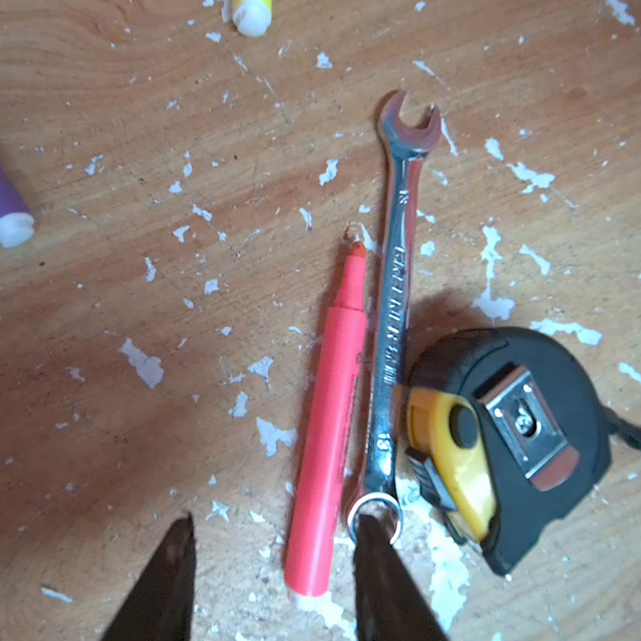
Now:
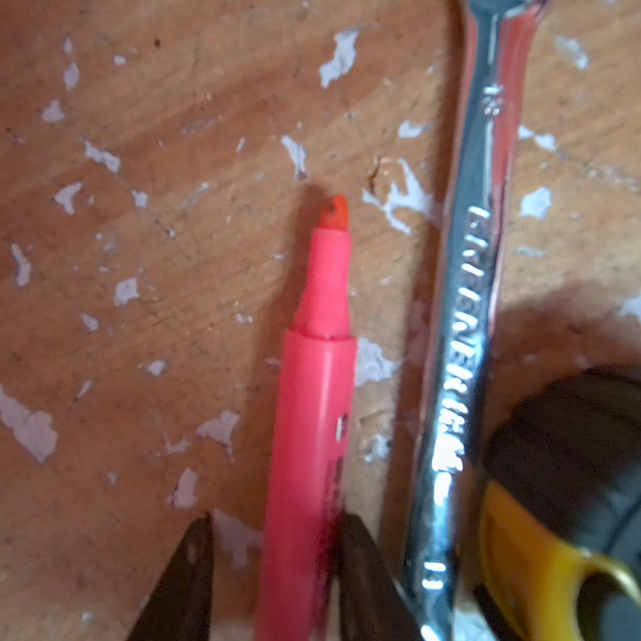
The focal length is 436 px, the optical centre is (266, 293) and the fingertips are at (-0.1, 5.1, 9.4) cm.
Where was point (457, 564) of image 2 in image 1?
[395, 441]
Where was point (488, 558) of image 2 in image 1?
[411, 430]
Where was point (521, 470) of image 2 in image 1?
[424, 374]
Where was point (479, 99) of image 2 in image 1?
[397, 196]
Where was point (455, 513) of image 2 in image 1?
[394, 413]
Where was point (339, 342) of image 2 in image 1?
[358, 311]
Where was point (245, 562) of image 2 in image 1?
[275, 450]
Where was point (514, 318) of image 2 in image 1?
[420, 307]
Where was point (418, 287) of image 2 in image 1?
[370, 289]
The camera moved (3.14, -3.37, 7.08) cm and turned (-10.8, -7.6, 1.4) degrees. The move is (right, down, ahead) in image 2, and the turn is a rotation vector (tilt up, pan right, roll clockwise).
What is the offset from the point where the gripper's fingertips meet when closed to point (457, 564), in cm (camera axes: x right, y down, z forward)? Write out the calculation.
In image 1: (395, 441)
Lens distortion: small
With the camera's turn undone = (395, 441) rotated by (10.8, 7.6, -1.4) degrees = (456, 355)
Shift in y = 355 − 564 = -209 px
Pixels from centre = 355 − 293 = 62 px
Depth = (focal length × move down − pixels from centre × move ahead) / shift = (436 × (-3.37) − 62 × 7.08) / (-209) = (-1469.32 − 438.96) / (-209) = -1908.28 / (-209) = 9.1 cm
Right of the camera ≈ 4.0 cm
Down from the camera ≈ 5.3 cm
Offset = (right, down, depth) − fingertips = (4.0, 5.3, 9.1) − (-0.1, 5.1, 9.4) = (4.1, 0.2, -0.3) cm
Between the fingers? maybe
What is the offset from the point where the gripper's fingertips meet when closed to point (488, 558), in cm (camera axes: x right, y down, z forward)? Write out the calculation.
In image 1: (411, 430)
Lens distortion: small
With the camera's turn undone = (411, 430) rotated by (10.8, 7.6, -1.4) degrees = (474, 344)
Shift in y = 344 − 558 = -214 px
Pixels from centre = 344 − 293 = 51 px
Depth = (focal length × move down − pixels from centre × move ahead) / shift = (436 × (-3.37) − 51 × 7.08) / (-214) = (-1469.32 − 361.08) / (-214) = -1830.4 / (-214) = 8.6 cm
Right of the camera ≈ 4.3 cm
Down from the camera ≈ 4.9 cm
Offset = (right, down, depth) − fingertips = (4.3, 4.9, 8.6) − (-0.1, 5.1, 9.4) = (4.4, -0.2, -0.8) cm
Between the fingers? maybe
